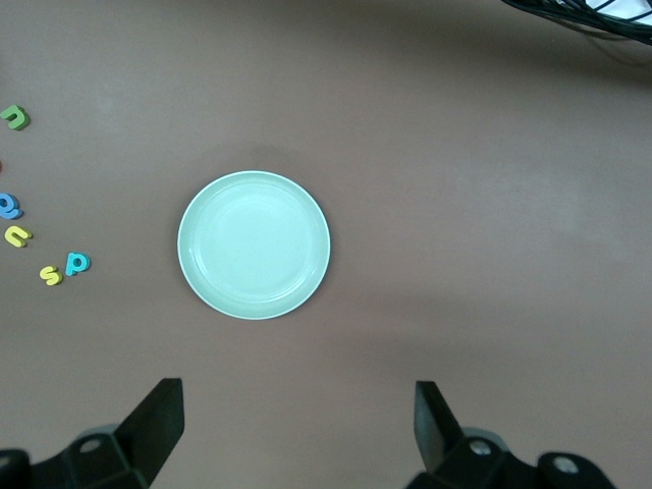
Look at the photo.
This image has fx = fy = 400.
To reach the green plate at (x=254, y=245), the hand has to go left.
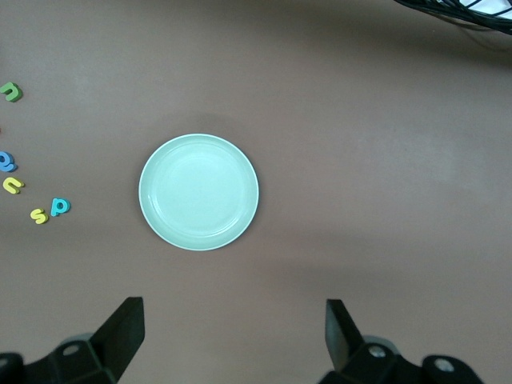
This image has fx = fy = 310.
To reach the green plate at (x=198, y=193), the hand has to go left.
